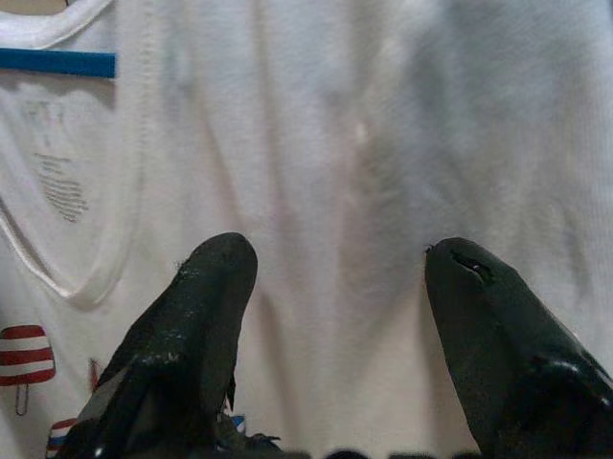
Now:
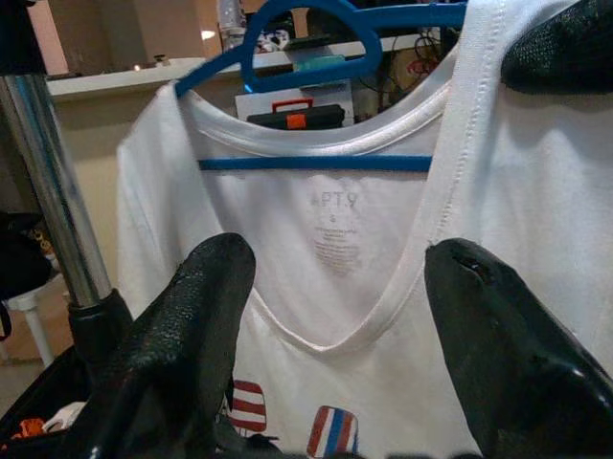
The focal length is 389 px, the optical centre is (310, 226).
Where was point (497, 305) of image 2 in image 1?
on the gripper
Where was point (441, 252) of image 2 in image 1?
on the gripper
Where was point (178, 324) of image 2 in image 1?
on the gripper
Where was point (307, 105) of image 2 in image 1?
out of view
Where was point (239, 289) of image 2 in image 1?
on the gripper
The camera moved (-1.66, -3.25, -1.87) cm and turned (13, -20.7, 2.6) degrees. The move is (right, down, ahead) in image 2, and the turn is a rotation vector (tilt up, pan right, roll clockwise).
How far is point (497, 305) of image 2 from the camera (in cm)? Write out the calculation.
Same point in image 1: it moves with the camera, so can't triangulate
Depth by eye ≈ 6.9 cm
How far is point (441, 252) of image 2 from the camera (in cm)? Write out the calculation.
Same point in image 1: it moves with the camera, so can't triangulate
Depth by eye ≈ 9.2 cm
